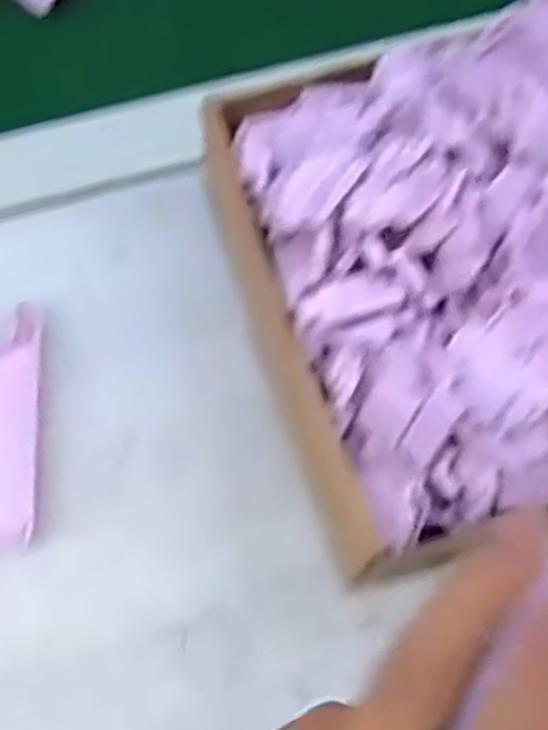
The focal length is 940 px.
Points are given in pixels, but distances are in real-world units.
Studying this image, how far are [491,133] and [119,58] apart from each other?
62.7 cm

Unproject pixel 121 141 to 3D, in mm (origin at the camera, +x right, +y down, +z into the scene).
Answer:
(-80, -119, 501)

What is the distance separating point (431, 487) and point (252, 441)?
0.301 ft

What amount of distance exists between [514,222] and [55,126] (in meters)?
0.273

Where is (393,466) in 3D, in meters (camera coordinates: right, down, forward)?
(0.042, 0.036, 0.334)

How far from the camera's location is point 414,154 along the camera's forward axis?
328mm

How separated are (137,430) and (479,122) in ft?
0.618

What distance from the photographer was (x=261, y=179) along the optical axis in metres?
0.355

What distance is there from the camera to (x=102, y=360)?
0.409 m

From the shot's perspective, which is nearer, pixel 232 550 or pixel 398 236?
pixel 398 236

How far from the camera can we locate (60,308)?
0.415m

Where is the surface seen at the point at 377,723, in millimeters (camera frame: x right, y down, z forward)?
(20, 67, 177)

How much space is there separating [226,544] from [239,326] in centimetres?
9.3

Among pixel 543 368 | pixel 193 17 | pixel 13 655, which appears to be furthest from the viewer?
pixel 193 17

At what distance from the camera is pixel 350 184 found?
13.06 inches

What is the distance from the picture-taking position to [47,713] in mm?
375

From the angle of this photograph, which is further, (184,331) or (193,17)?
(193,17)

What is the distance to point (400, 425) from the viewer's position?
329 mm

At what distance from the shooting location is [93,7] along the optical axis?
2.844 ft

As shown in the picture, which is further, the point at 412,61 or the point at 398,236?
the point at 412,61

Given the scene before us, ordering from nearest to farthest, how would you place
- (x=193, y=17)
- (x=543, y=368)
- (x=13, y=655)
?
1. (x=543, y=368)
2. (x=13, y=655)
3. (x=193, y=17)

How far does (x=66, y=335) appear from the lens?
41.1 centimetres

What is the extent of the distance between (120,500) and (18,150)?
208mm
